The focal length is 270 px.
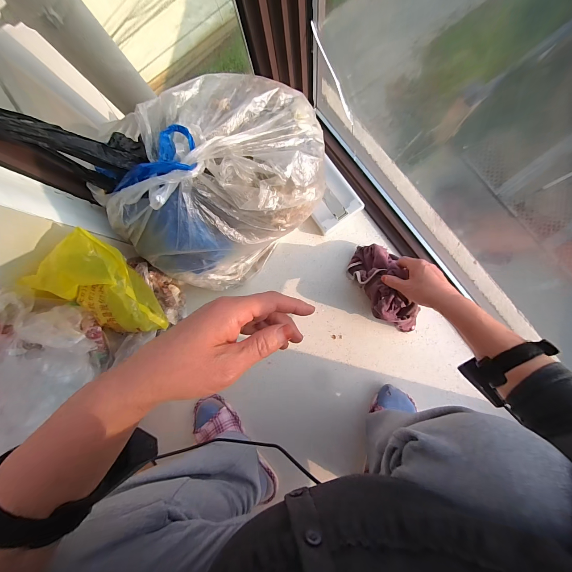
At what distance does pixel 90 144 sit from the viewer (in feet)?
1.192

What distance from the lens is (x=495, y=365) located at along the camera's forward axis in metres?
0.350

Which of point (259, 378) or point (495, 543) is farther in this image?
point (259, 378)

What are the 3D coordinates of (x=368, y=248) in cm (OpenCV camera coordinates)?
(18.0, -8.1, 58.5)

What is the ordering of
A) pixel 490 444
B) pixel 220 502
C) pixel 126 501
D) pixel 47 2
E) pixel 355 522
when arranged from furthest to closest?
pixel 47 2 → pixel 220 502 → pixel 126 501 → pixel 490 444 → pixel 355 522

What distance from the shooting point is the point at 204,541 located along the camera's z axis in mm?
304

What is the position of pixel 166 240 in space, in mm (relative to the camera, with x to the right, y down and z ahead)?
(-202, -77, 453)

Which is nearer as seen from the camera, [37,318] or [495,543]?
[495,543]

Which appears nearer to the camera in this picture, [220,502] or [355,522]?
[355,522]

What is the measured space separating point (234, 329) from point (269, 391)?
0.473 m

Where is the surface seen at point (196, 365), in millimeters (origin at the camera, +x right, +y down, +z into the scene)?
(-61, 55, 184)

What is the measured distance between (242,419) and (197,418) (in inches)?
4.07

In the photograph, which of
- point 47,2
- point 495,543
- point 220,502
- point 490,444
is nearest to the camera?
point 495,543

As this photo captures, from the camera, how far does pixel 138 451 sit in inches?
9.83

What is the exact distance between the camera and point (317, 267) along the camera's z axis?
0.621 meters

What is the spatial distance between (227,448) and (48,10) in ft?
2.841

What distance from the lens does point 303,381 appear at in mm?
622

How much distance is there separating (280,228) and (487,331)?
0.342 meters

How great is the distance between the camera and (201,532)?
0.309 meters

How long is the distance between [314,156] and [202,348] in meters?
0.358

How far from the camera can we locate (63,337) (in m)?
0.410

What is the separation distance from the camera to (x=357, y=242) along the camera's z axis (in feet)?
2.020

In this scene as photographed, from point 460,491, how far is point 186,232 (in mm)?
457
